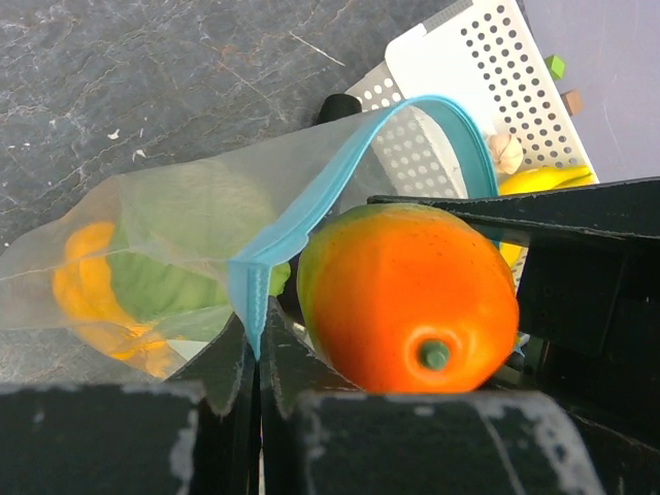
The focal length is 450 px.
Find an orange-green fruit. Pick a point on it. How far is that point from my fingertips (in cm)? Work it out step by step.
Where the fingertips would meet: at (259, 304), depth ≈ 14.9 cm
Orange-green fruit: at (410, 306), depth ≈ 10.9 cm
Ahead = object depth − fingertip depth = 10.9 − 14.9 = -4.0 cm
Right of the fingertips ≈ 3.8 cm
Down from the fingertips ≈ -0.4 cm
Distance = √(ahead² + right² + down²) = √((-4.0)² + 3.8² + (-0.4)²) = 5.5 cm
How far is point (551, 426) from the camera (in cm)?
3.2
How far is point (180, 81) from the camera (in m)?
0.392
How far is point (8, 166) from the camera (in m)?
0.329
